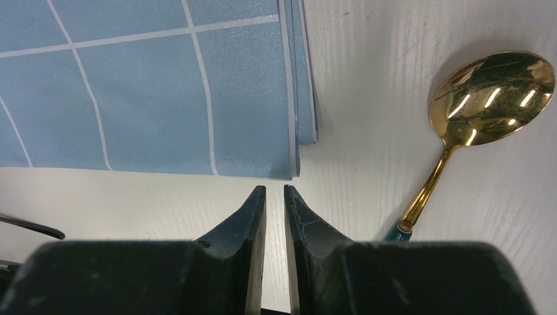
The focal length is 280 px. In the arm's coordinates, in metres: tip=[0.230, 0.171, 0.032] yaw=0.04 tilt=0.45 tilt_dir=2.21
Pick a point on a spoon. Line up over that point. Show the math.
Spoon: at (494, 95)
Going straight down, the gripper lands at: (284, 168)
Gap right in the picture ≈ 0.087 m
Gap up in the picture ≈ 0.056 m
Picture right, in the arm's axes = (cos(yaw), sin(yaw)) = (cos(0.04), sin(0.04)) = (0.999, 0.040)
Picture up, in the arm's axes = (-sin(yaw), cos(yaw)) = (-0.040, 0.999)
Move = gap right · picture right + gap up · picture up = 0.087 · (0.999, 0.040) + 0.056 · (-0.040, 0.999) = (0.085, 0.059) m
Target = tip + move = (0.230, 0.171) + (0.085, 0.059) = (0.315, 0.230) m
Length of the move = √(0.085² + 0.059²) = 0.103 m
Already lined up (within 0.02 m)? 0.103 ≥ 0.02, so no
